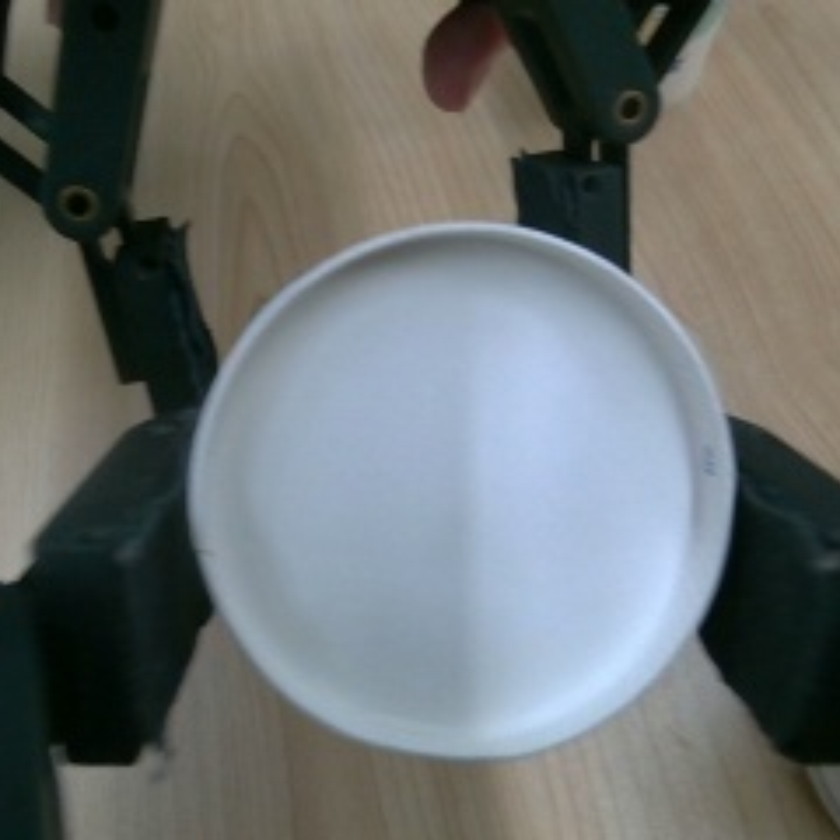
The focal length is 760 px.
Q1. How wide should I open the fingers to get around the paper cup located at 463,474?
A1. The paper cup located at 463,474: about 0.056 metres.

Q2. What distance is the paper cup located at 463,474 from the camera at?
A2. Maybe 0.080 metres.

